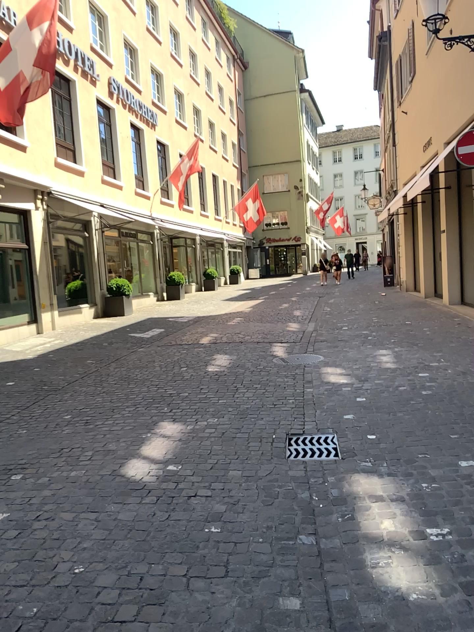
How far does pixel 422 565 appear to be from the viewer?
2.25 meters

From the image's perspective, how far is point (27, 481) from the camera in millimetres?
3422

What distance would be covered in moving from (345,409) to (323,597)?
2630 mm

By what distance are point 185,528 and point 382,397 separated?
108 inches

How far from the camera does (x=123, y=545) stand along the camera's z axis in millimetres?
2537

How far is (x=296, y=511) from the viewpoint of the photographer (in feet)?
9.30

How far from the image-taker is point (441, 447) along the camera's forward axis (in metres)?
3.60

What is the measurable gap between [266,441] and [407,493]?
1257mm

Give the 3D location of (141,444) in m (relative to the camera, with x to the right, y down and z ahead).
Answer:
(-0.74, 0.99, 4.01)

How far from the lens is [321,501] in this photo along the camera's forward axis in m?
2.94

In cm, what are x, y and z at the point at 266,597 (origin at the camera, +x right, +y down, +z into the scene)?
(11, 113, 211)

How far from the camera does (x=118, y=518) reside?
2.82 m

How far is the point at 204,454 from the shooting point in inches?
148

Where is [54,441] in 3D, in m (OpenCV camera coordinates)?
(-1.45, 1.01, 4.17)

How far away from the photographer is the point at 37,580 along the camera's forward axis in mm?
2281
